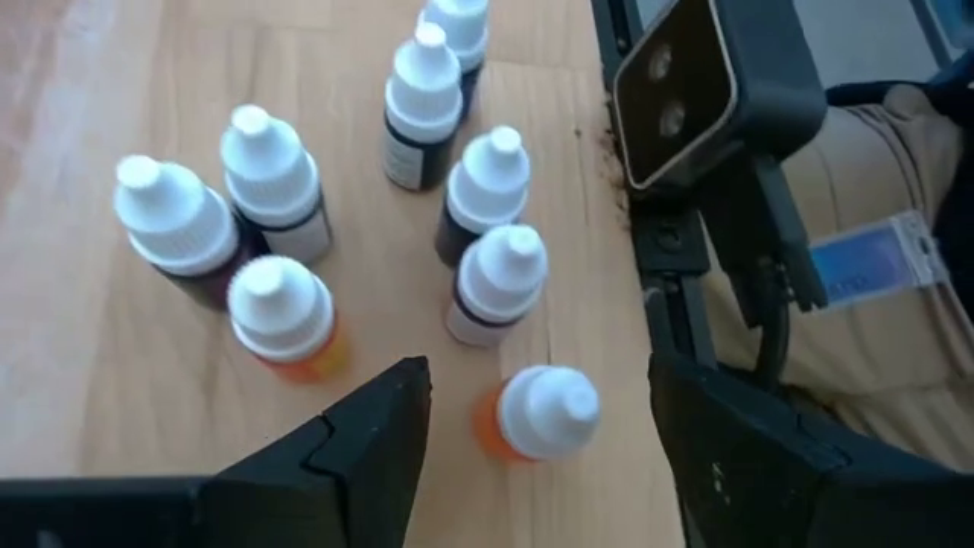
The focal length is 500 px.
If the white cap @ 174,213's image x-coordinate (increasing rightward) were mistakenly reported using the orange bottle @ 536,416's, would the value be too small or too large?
too large

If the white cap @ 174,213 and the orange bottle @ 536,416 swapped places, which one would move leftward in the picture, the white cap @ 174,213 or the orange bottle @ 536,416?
the orange bottle

